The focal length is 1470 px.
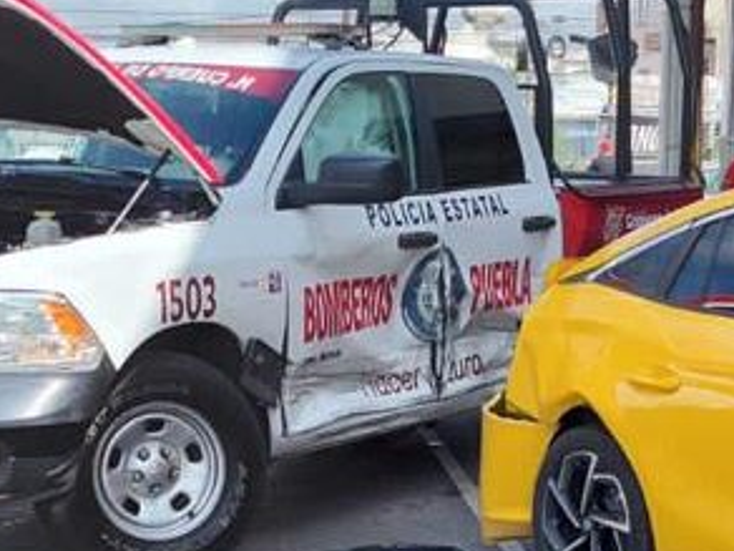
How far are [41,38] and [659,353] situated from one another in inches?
95.9

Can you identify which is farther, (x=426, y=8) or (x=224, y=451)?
(x=426, y=8)

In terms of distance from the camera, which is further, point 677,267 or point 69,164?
point 69,164

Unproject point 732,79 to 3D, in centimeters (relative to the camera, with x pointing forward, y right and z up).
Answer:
(2204, 552, 296)

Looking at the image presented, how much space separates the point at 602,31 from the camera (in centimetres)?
1141

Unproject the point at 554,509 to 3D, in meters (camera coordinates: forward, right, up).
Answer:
(5.33, 0.69, -0.86)

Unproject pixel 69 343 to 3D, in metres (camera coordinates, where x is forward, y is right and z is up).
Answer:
(5.22, -1.04, -0.24)

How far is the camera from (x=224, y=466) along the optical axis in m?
5.73

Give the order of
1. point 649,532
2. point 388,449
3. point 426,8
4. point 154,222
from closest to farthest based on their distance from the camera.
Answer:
point 649,532
point 154,222
point 388,449
point 426,8

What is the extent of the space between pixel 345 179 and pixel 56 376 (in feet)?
4.79

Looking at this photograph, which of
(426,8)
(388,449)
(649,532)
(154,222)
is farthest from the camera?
(426,8)

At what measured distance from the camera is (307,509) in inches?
265

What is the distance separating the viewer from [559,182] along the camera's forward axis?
8522 mm

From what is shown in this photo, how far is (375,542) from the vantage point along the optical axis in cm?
618

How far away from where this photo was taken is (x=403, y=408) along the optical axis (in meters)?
6.70

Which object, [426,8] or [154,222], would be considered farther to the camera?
[426,8]

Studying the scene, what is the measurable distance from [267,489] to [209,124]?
159cm

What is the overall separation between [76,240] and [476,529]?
216 cm

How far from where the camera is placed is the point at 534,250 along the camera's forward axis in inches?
291

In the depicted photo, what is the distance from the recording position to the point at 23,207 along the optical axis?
250 inches

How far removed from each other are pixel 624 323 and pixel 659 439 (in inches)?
19.8

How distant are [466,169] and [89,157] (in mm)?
1769

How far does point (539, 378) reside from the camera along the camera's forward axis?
5.48m
